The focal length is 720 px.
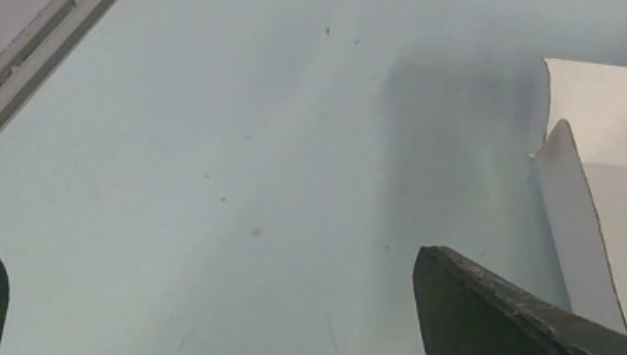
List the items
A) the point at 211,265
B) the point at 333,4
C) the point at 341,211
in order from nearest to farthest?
1. the point at 211,265
2. the point at 341,211
3. the point at 333,4

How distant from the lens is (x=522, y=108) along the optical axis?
1.696 feet

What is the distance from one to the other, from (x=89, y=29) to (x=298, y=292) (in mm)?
240

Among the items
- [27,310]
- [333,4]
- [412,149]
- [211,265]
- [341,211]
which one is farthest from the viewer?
[333,4]

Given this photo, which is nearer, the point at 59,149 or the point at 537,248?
the point at 59,149

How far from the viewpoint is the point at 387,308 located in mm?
417

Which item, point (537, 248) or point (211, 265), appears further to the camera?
point (537, 248)

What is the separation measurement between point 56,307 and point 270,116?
183mm

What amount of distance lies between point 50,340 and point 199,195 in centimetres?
12.1

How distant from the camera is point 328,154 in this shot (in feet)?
1.523

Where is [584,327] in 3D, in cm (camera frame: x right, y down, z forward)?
(3.7, 2.1, 10.5)

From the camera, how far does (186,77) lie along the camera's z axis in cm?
47.4

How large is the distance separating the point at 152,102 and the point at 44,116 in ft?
0.228

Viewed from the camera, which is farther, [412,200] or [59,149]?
[412,200]

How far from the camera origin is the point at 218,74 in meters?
0.480

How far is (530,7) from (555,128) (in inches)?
7.41

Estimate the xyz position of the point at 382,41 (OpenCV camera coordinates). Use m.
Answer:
(0.046, -0.097, 0.525)

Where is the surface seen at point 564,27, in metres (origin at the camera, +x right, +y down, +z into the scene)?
(0.184, -0.112, 0.568)

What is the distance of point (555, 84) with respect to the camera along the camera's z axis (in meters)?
0.434

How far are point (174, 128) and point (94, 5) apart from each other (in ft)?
0.504

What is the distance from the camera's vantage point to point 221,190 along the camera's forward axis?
434 mm

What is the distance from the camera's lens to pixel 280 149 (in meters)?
0.459

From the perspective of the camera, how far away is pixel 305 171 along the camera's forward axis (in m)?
0.453
